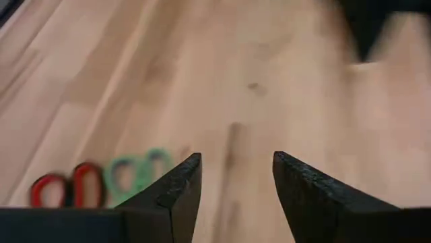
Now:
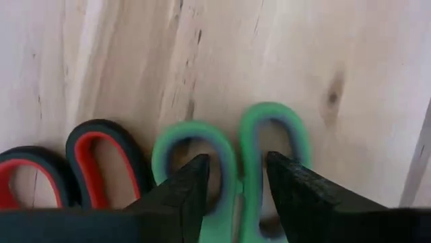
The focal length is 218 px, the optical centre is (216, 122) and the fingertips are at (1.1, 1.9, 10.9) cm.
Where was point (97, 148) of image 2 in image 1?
[85, 175]
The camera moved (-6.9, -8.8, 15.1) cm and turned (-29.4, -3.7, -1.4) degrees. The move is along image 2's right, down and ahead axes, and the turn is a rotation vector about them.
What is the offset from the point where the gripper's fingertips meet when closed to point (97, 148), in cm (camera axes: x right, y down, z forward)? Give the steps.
In image 1: (85, 175)
Lens distortion: small
Without the rotation = (85, 175) rotated by (29.4, 3.7, 1.4) degrees = (102, 58)
Disparity in y = 58 - 148 = -90 px
Pixels from centre = 58 - 122 = -64 px
Depth = (focal length * move down - pixels from centre * move ahead) / disparity = (218 * (-8.8) - (-64) * 15.1) / (-90) = (-1918.4 - (-966.4)) / (-90) = -952 / (-90) = 10.6 cm
Right of the camera = (x - centre x) * depth / focal length = (97 - 216) * 10.6 / 218 = -5.8 cm
Down from the camera = (y - centre y) * depth / focal length = (148 - 122) * 10.6 / 218 = 1.3 cm
From the fingertips = (right, down, depth) - fingertips = (-5.8, 1.3, 10.6) - (1.1, 1.9, 10.9) = (-6.9, -0.6, -0.3) cm
Between the fingers? no
